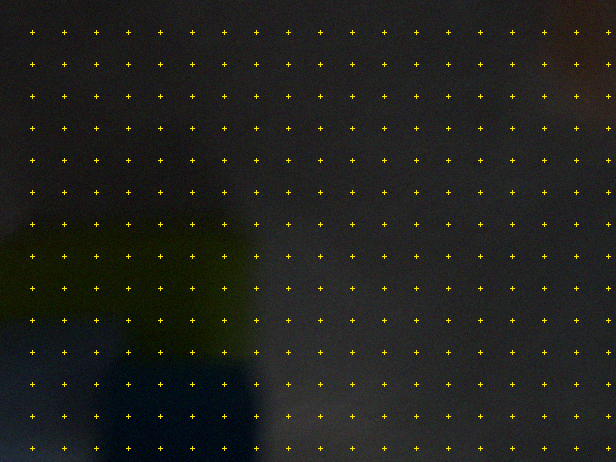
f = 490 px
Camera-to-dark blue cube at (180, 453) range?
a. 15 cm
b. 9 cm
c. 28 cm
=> b
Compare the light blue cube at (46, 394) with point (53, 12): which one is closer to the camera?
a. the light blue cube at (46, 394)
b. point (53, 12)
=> a
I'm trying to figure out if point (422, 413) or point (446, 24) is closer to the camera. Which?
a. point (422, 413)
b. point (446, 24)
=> b
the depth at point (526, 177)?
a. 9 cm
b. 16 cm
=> b
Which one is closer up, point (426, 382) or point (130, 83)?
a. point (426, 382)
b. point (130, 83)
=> b
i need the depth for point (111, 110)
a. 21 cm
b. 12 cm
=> b
